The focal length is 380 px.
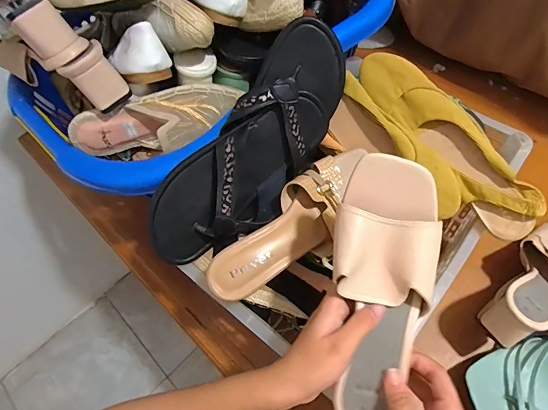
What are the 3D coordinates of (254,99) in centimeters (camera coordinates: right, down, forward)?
(-2.1, -12.1, 42.8)

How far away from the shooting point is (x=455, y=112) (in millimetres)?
459

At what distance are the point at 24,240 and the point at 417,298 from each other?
135.9 centimetres

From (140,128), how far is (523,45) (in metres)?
0.633

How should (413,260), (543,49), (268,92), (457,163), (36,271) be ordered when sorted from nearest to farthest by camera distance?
1. (413,260)
2. (268,92)
3. (457,163)
4. (543,49)
5. (36,271)

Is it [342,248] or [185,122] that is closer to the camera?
[342,248]

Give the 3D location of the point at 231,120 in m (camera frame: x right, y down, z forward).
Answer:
(-0.048, -0.098, 0.434)

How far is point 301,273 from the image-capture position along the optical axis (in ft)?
1.592

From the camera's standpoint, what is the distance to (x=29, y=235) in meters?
1.302

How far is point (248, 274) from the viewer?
1.362ft

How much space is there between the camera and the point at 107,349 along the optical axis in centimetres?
143.6

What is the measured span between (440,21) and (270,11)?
42.4 cm

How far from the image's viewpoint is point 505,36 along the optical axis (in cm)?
62.6

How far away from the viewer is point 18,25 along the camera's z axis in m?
0.409

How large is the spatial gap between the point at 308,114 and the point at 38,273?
4.314 feet

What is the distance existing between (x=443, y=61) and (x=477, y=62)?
87mm

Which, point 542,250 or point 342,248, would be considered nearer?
point 342,248

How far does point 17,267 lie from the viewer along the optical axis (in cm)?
133.1

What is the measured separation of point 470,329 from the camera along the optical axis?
1.747 ft

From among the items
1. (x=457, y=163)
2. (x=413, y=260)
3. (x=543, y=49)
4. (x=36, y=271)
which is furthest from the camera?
(x=36, y=271)

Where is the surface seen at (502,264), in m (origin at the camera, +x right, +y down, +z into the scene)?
(0.354, 0.091, 0.561)

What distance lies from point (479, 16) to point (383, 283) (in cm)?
57.6

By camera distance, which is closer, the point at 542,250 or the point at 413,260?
the point at 413,260
